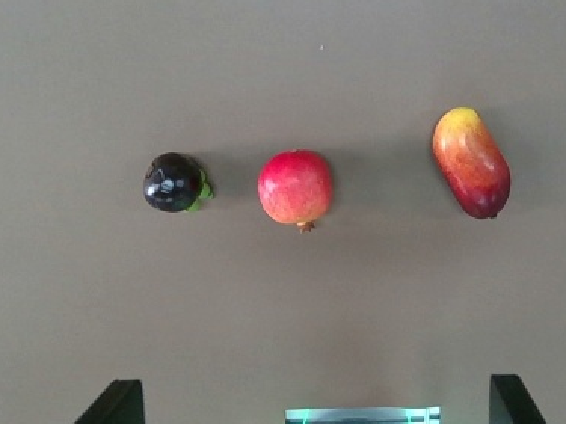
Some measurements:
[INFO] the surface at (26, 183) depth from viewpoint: 70.3 cm
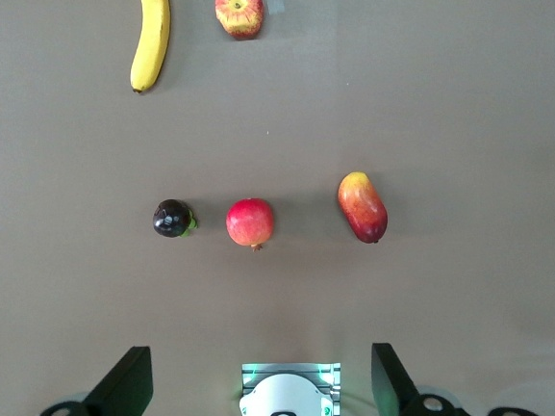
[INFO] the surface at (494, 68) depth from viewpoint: 56.5 cm
